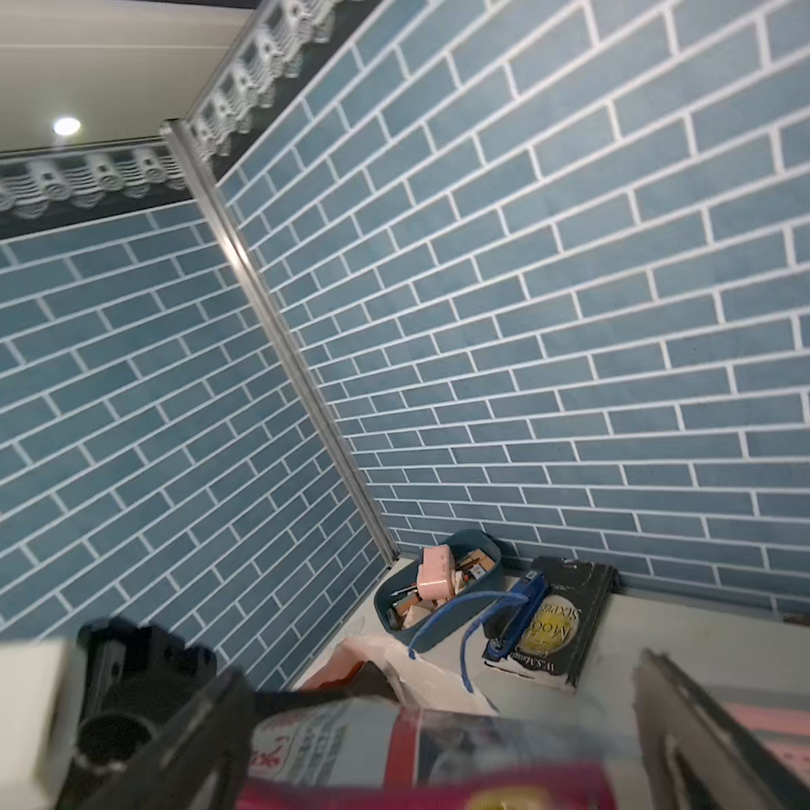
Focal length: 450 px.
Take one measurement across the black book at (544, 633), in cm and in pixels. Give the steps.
True size ≈ 20.8 cm
Edges: (529, 678), (571, 560)
Size in the image = √((571 - 529)² + (678 - 560)²) = 125 px
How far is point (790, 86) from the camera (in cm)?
38.6
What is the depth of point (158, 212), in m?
0.812
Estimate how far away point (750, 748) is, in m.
0.066
